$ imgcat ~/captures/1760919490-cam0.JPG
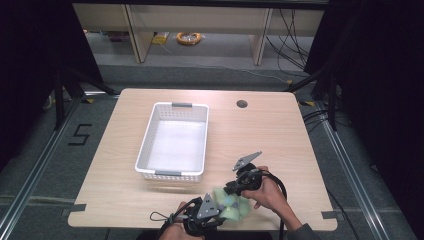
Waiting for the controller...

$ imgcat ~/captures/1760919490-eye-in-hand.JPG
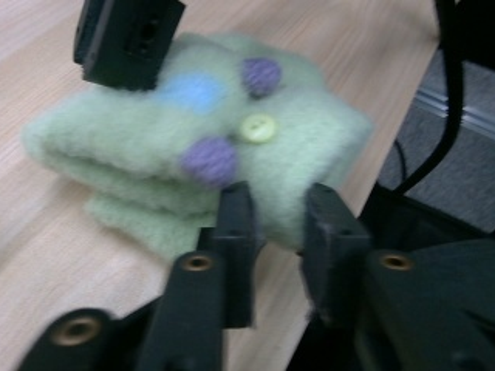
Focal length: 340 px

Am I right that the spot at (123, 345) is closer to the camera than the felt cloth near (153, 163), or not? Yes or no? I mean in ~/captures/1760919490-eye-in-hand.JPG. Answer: Yes.
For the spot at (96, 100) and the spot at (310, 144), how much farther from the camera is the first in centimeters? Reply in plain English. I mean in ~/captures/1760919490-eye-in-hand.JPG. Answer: Roughly 2.3 centimetres farther from the camera.
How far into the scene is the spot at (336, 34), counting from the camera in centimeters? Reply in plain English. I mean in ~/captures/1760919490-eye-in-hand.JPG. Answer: Its depth is about 19.4 centimetres.
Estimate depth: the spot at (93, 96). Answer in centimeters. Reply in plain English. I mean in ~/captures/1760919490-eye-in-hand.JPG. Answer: It's about 12.1 centimetres away.
